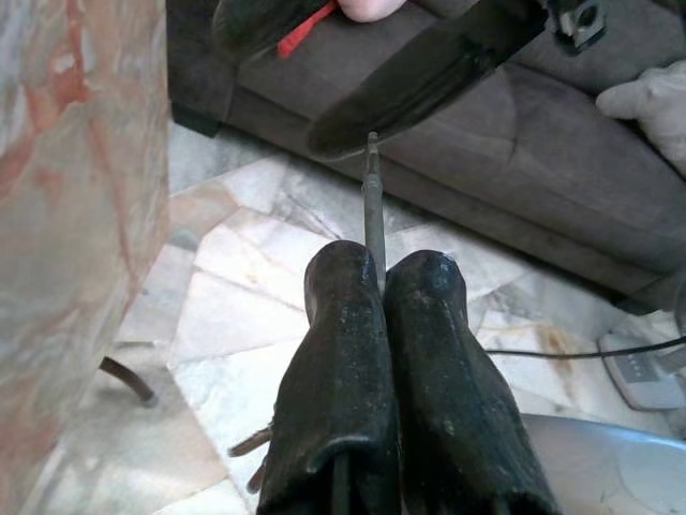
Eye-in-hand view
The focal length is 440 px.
Please estimate how far the grey key near (x=371, y=204) lies from the spot at pixel (x=88, y=27). No need to be exact. The estimated distance from the spot at pixel (x=88, y=27) to the grey key near (x=371, y=204) is 316mm.
Distance from camera: which is greater, the grey key near (x=371, y=204) or the spot at pixel (x=444, y=312)? Comparing the grey key near (x=371, y=204) with the spot at pixel (x=444, y=312), the object at greater depth is the grey key near (x=371, y=204).
Could you work out the distance between the spot at pixel (x=250, y=40) and the spot at pixel (x=444, y=312)? No need to be exact. The spot at pixel (x=444, y=312) lies at a distance from the spot at pixel (x=250, y=40) of about 100mm.
What depth would a depth sensor at the camera report for the spot at pixel (x=496, y=137)? No need to be exact. In camera coordinates, the spot at pixel (x=496, y=137) has a depth of 1018mm.
